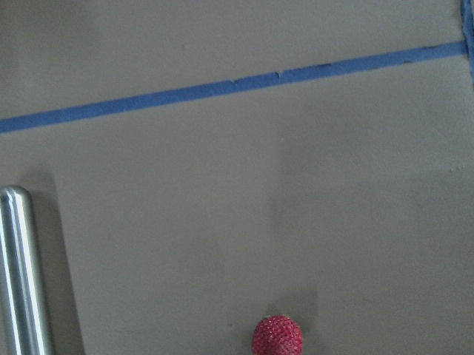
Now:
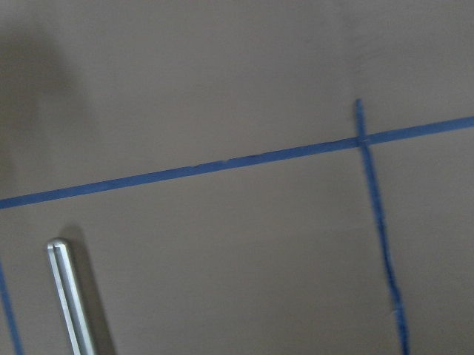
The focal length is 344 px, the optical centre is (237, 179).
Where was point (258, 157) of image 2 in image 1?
[327, 68]
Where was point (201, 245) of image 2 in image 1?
[244, 197]
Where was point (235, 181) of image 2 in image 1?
[295, 102]
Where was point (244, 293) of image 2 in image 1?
[310, 271]
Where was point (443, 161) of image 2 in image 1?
out of view
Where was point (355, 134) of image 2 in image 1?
[461, 37]
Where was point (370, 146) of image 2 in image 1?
out of view
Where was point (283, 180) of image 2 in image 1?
[364, 99]
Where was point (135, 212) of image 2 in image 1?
[143, 149]
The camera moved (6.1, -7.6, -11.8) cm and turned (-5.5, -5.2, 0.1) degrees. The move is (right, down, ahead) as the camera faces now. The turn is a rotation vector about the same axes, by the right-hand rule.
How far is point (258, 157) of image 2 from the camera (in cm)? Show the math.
Same point in image 1: (327, 68)
Lens distortion: small
With the camera's turn undone = (327, 68) rotated by (5.5, 5.2, -0.1) degrees = (365, 26)
Shift in y = 26 − 157 = -131 px
Pixels from centre = 26 − 179 = -153 px
Depth = (focal length × move down − pixels from centre × move ahead) / shift = (344 × (-7.6) − (-153) × (-11.8)) / (-131) = (-2614.4 − 1805.4) / (-131) = -4419.8 / (-131) = 33.7 cm
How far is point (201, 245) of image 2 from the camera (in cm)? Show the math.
Same point in image 1: (244, 197)
Lens distortion: small
With the camera's turn undone = (244, 197) rotated by (5.5, 5.2, -0.1) degrees = (275, 164)
Shift in y = 164 − 245 = -81 px
Pixels from centre = 164 − 179 = -15 px
Depth = (focal length × move down − pixels from centre × move ahead) / shift = (344 × (-7.6) − (-15) × (-11.8)) / (-81) = (-2614.4 − 177) / (-81) = -2791.4 / (-81) = 34.5 cm
